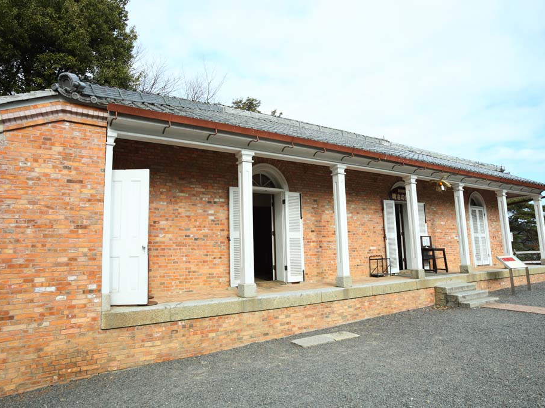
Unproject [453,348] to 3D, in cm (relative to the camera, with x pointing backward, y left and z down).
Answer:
(-480, -254, 203)

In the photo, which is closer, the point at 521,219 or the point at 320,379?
the point at 320,379

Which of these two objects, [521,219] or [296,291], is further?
[521,219]

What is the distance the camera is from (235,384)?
12.2ft

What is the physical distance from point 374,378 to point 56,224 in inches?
166

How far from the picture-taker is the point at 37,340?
3.84 meters

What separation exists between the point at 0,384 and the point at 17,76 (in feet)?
34.4

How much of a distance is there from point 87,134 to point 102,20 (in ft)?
30.9

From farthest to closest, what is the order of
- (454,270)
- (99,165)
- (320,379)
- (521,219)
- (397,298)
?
(521,219) → (454,270) → (397,298) → (99,165) → (320,379)

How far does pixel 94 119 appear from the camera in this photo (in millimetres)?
4566

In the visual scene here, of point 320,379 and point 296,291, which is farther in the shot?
point 296,291

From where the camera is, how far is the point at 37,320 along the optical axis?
386 cm

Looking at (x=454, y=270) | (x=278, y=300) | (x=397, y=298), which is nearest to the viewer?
(x=278, y=300)

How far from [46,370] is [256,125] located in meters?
5.00

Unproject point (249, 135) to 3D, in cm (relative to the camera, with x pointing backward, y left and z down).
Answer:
(-566, 40, -115)

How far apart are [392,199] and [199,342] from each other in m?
6.95

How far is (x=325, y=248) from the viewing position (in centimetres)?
814

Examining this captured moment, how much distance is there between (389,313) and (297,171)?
369 cm

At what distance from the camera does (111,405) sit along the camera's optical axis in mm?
3286

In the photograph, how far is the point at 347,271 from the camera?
674 cm

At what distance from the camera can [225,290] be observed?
636 cm

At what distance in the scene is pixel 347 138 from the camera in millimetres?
10422

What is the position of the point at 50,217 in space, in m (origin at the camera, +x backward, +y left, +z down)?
(-4.10, 2.78, 0.17)
